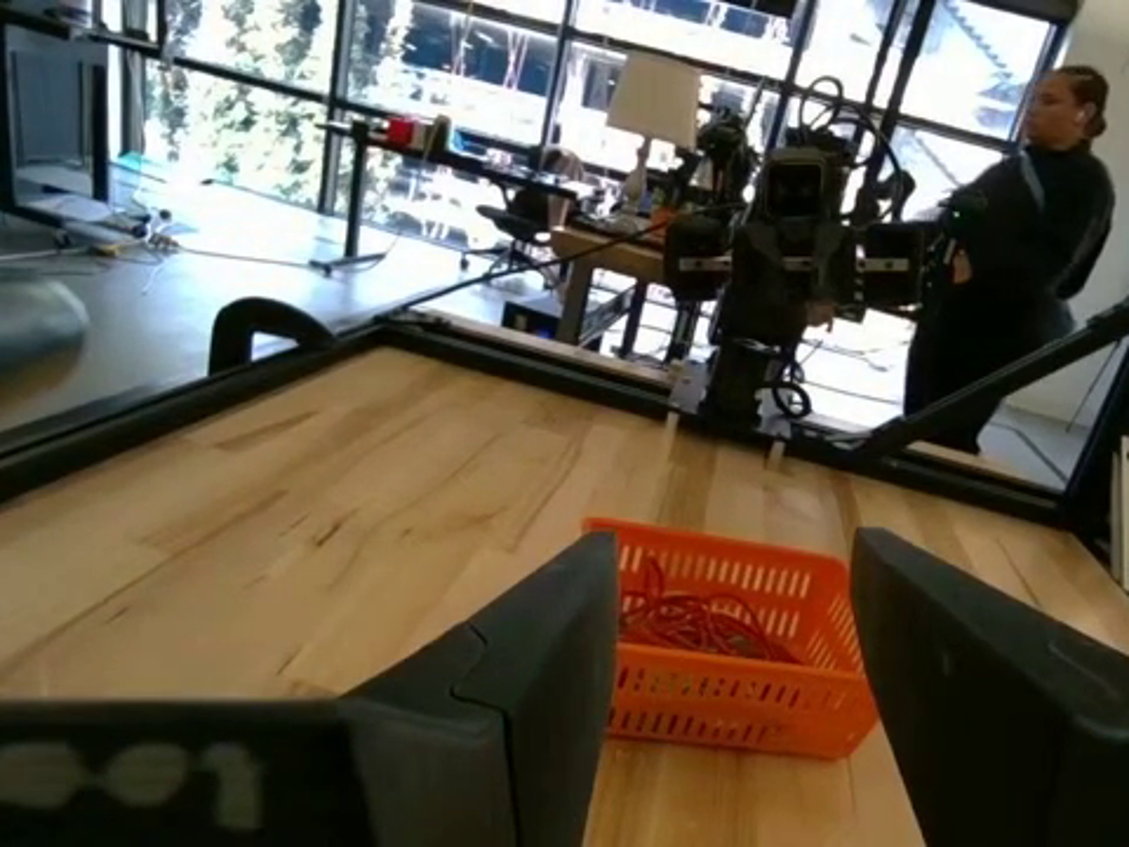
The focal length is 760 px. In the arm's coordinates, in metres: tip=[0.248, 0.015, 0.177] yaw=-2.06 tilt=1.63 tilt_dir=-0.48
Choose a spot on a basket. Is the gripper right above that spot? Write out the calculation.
Basket: at (697, 697)
Where the gripper would land: below the picture
Offset right in the picture ≈ 0.040 m
Offset up in the picture ≈ 0.185 m
Picture right, in the arm's axes = (cos(yaw), sin(yaw)) = (cos(-2.06), sin(-2.06)) = (-0.470, -0.883)
Picture up, in the arm's axes = (-sin(yaw), cos(yaw)) = (0.883, -0.470)
Move = offset right · picture right + offset up · picture up = 0.040 · (-0.470, -0.883) + 0.185 · (0.883, -0.470) = (0.145, -0.122) m
New position = tip + move = (0.248, 0.015) + (0.145, -0.122) = (0.393, -0.107) m
Distance to move = √(0.145² + (-0.122)²) = 0.189 m
Lined up (within 0.02 m)? 0.189 ≥ 0.02, so no
